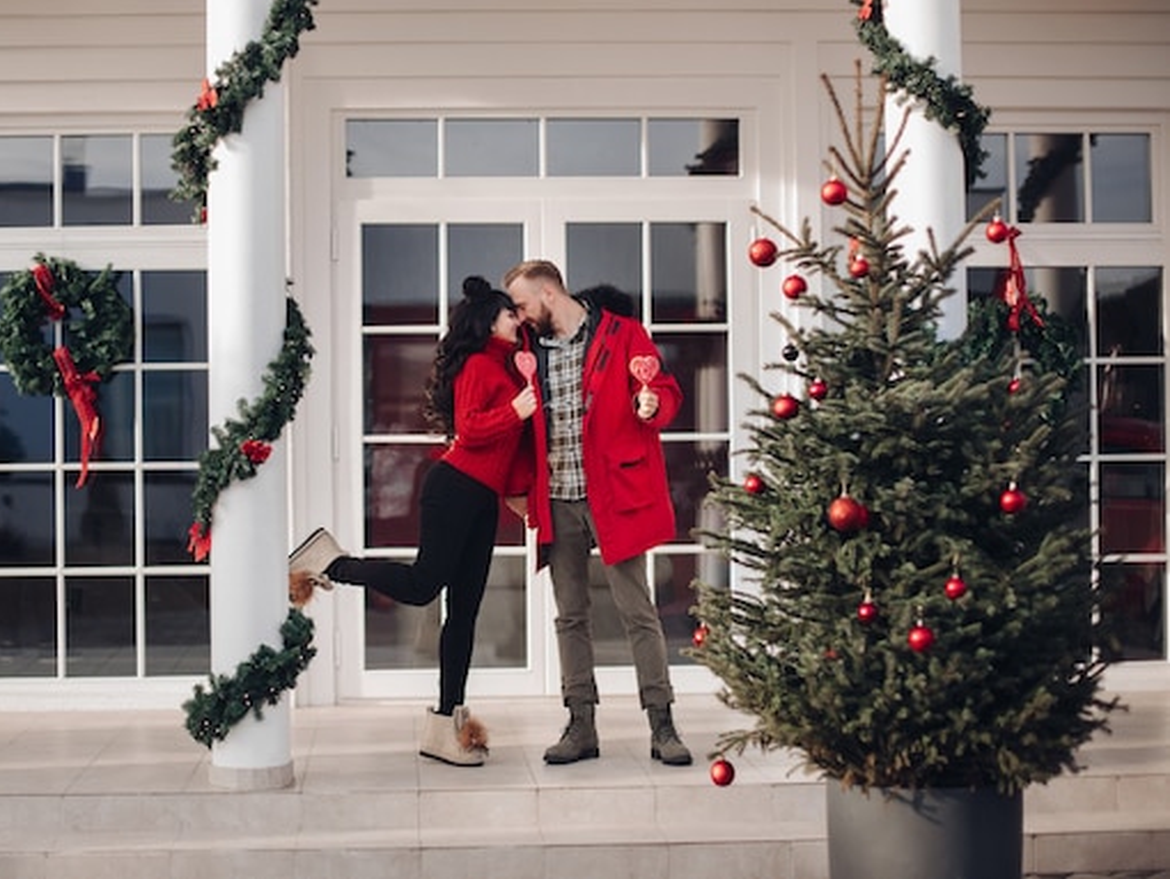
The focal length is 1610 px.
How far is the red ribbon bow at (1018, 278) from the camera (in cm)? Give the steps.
Edges: (1010, 228), (1037, 326)
Real size ≈ 37.6 cm
Size in the image = √((1037 − 1010)² + (326 − 228)²) = 102 px
Depth = focal length × real size / size in the image = 1610 × 37.6 / 102 = 593.5 cm
